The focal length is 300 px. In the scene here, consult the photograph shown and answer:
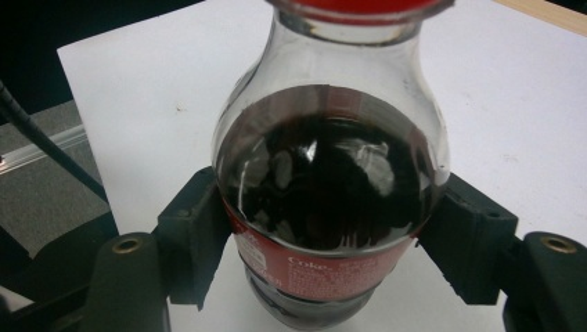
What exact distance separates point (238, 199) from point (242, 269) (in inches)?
5.27

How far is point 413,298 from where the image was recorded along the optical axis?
0.589ft

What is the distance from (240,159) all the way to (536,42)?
39.9cm

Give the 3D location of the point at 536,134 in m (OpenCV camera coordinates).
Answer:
(0.203, -0.026, 0.249)

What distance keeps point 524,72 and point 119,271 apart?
1.224ft

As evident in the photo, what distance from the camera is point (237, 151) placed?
0.247 feet

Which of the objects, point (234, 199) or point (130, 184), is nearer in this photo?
point (234, 199)

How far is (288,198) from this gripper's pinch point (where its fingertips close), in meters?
0.04

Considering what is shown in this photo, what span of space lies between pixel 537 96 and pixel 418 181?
290 millimetres

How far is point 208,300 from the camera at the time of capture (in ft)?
0.60

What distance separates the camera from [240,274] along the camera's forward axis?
0.19 metres

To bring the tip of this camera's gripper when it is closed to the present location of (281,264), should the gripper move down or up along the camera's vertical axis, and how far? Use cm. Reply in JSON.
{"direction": "down", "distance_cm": 2.0}

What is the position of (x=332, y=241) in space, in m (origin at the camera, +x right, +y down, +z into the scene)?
(0.009, 0.018, 0.071)

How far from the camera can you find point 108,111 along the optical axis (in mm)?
291

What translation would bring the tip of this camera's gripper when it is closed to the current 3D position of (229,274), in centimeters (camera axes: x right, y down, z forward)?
(-5.0, 6.4, 8.1)

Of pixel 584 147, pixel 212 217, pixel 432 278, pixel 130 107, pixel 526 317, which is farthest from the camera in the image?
pixel 130 107

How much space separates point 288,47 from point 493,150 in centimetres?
24.3

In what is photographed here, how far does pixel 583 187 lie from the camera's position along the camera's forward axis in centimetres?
21.7

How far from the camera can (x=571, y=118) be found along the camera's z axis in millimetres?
258

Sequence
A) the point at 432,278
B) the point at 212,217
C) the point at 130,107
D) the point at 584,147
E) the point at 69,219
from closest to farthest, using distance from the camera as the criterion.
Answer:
the point at 212,217 < the point at 432,278 < the point at 584,147 < the point at 130,107 < the point at 69,219

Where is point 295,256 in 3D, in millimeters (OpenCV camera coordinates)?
(1, 22, 74)

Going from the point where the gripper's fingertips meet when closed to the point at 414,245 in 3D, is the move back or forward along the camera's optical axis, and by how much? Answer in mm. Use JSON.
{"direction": "forward", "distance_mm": 86}

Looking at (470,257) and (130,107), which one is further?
(130,107)

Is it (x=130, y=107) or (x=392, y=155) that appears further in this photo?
(x=130, y=107)

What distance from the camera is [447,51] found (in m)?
0.32

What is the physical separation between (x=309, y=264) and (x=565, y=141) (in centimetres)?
27.7

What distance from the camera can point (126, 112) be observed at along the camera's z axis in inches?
11.36
